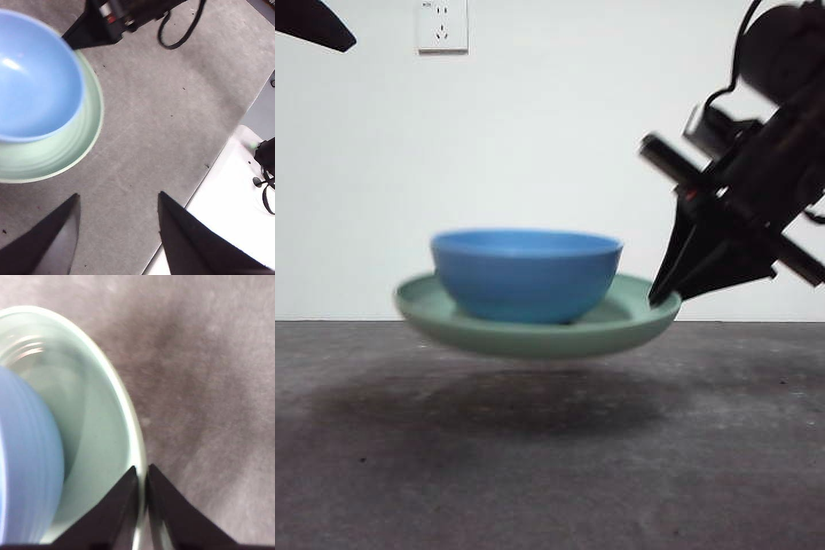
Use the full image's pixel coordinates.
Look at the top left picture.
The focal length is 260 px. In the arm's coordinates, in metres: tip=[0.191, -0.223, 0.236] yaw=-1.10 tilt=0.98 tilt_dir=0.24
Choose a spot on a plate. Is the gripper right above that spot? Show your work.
Plate: at (42, 161)
Going straight down, the gripper lands at: (59, 263)
Gap right in the picture ≈ -0.039 m
Gap up in the picture ≈ 0.089 m
Picture right, in the arm's axes = (cos(yaw), sin(yaw)) = (cos(-1.10), sin(-1.10)) = (0.454, -0.891)
Picture up, in the arm's axes = (-sin(yaw), cos(yaw)) = (0.891, 0.454)
Move = gap right × picture right + gap up × picture up = -0.039 × (0.454, -0.891) + 0.089 × (0.891, 0.454) = (0.062, 0.075) m
Target = tip + move = (0.191, -0.223) + (0.062, 0.075) = (0.253, -0.148) m
Distance to move = √(0.062² + 0.075²) = 0.097 m
Lined up (within 0.02 m)? 0.097 ≥ 0.02, so no
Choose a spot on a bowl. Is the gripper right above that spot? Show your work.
Bowl: at (4, 71)
Going straight down, the gripper lands at: (59, 263)
Gap right in the picture ≈ -0.095 m
Gap up in the picture ≈ 0.174 m
Picture right, in the arm's axes = (cos(yaw), sin(yaw)) = (cos(-1.10), sin(-1.10)) = (0.454, -0.891)
Picture up, in the arm's axes = (-sin(yaw), cos(yaw)) = (0.891, 0.454)
Move = gap right × picture right + gap up × picture up = -0.095 × (0.454, -0.891) + 0.174 × (0.891, 0.454) = (0.112, 0.164) m
Target = tip + move = (0.191, -0.223) + (0.112, 0.164) = (0.303, -0.059) m
Distance to move = √(0.112² + 0.164²) = 0.199 m
Lined up (within 0.02 m)? 0.199 ≥ 0.02, so no
